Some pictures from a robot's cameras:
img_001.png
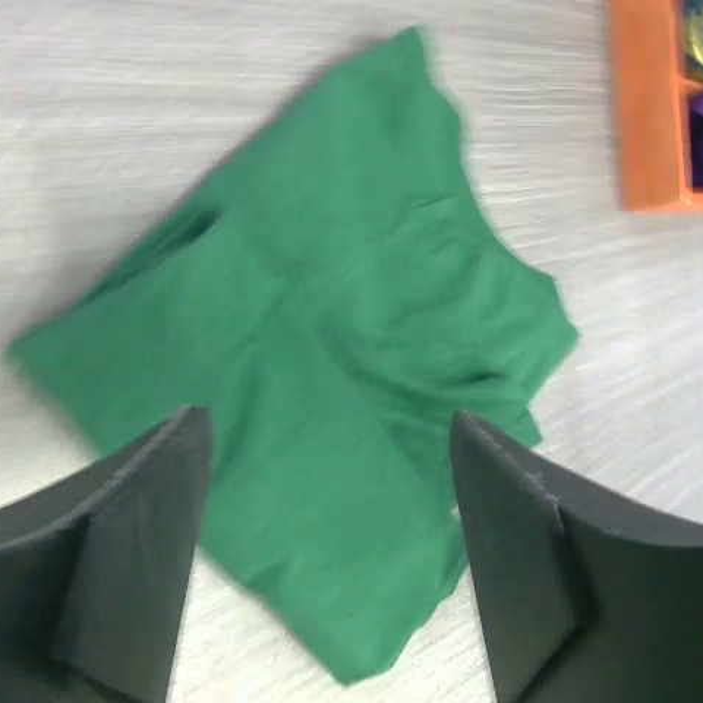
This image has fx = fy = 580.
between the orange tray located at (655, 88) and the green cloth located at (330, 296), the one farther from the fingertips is the orange tray.
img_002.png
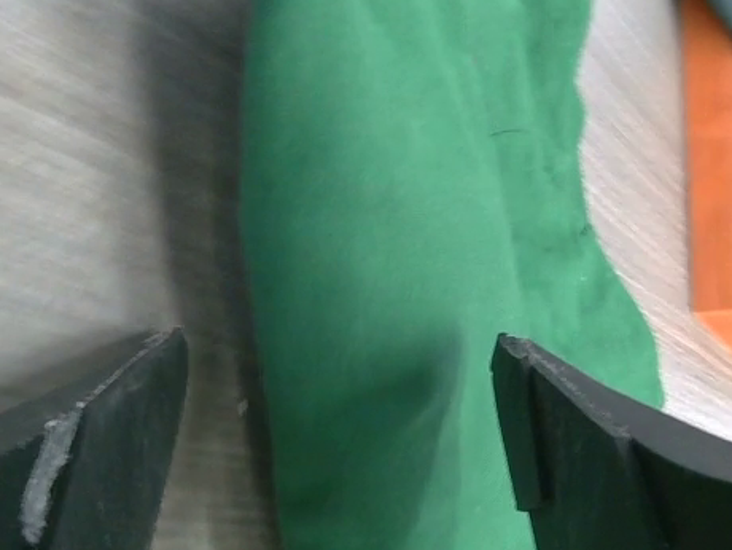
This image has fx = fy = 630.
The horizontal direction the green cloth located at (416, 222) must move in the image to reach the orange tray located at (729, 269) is right.
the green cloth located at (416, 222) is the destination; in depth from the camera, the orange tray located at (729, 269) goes closer
